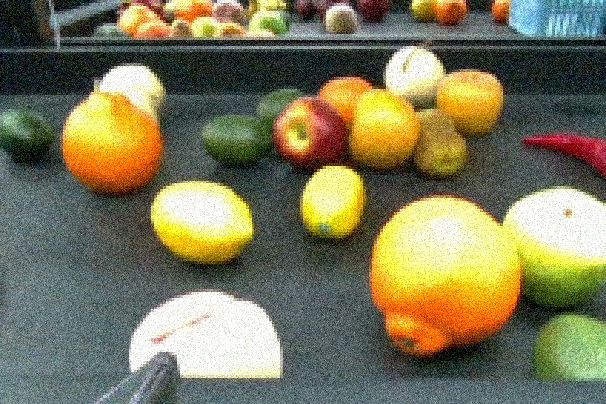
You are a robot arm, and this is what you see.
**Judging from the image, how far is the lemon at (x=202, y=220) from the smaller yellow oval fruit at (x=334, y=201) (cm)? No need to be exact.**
11 centimeters.

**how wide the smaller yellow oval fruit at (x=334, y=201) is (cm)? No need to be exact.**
6 centimeters.

